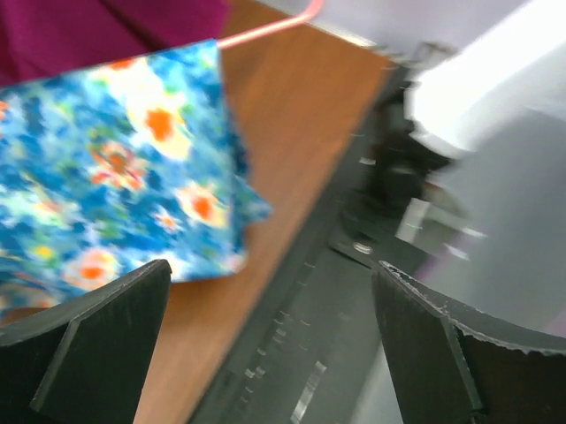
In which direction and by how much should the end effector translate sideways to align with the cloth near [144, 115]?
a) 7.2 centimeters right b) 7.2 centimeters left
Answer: b
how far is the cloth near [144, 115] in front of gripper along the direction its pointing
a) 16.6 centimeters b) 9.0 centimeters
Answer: b
